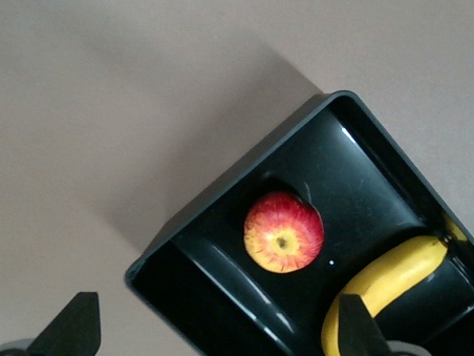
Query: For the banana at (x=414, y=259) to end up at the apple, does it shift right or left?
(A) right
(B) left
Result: B
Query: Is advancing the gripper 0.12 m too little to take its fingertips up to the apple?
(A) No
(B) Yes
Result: B
